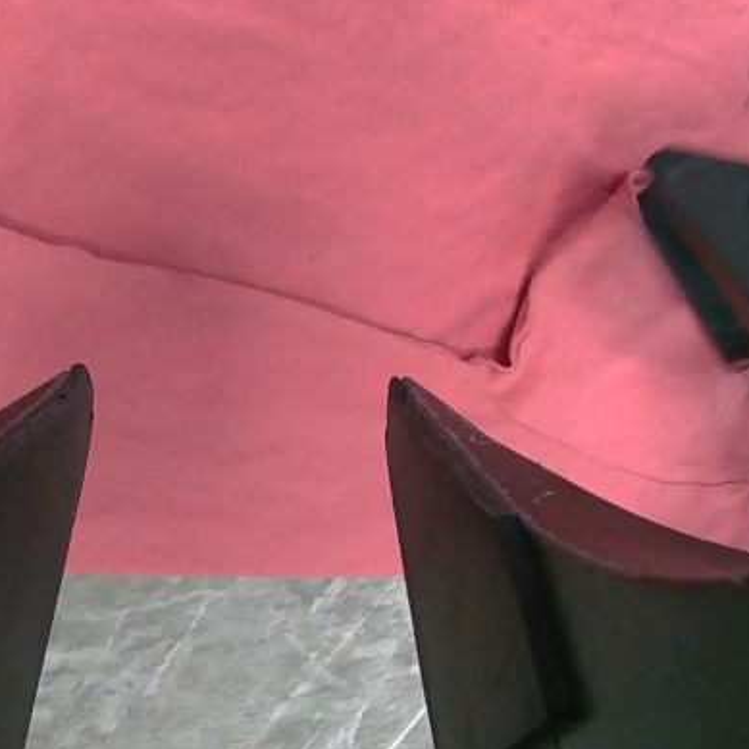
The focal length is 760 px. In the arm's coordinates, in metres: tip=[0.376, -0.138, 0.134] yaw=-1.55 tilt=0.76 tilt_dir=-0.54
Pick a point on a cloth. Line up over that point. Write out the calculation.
Cloth: at (258, 128)
Where the gripper would land: (92, 271)
Gap right in the picture: about 0.059 m
Gap up in the picture: about 0.046 m
Picture right, in the arm's axes = (cos(yaw), sin(yaw)) = (cos(-1.55), sin(-1.55)) = (0.021, -1.000)
Picture up, in the arm's axes = (-sin(yaw), cos(yaw)) = (1.000, 0.021)
Move = gap right * picture right + gap up * picture up = 0.059 * (0.021, -1.000) + 0.046 * (1.000, 0.021) = (0.047, -0.058) m
Target = tip + move = (0.376, -0.138) + (0.047, -0.058) = (0.423, -0.196) m
Length of the move = sqrt(0.047^2 + (-0.058)^2) = 0.075 m
Lined up before moving (within 0.02 m)? 0.075 >= 0.02, so no
